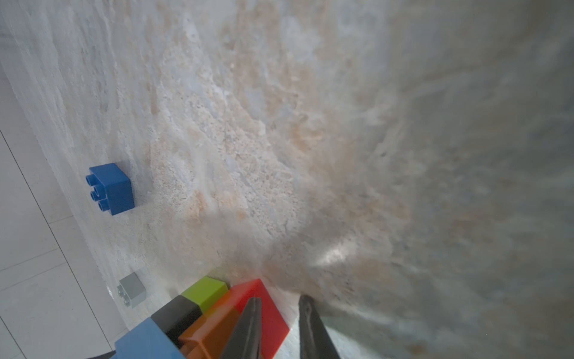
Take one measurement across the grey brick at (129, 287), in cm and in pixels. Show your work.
Actual span ≈ 4.0 cm
Edge pixels: (123, 277), (139, 303)
Apparent span = √((139 − 123)² + (303 − 277)²) = 31 px
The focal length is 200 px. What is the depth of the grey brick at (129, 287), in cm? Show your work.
Distance from the camera = focal length × actual span / apparent span = 200 × 4.0 / 31 = 25.8 cm
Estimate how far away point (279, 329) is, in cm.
10.9
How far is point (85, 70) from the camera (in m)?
0.168
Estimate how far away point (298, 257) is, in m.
0.090
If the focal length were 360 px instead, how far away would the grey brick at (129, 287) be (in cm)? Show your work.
Distance from the camera = focal length × actual span / apparent span = 360 × 4.0 / 31 = 46.5 cm
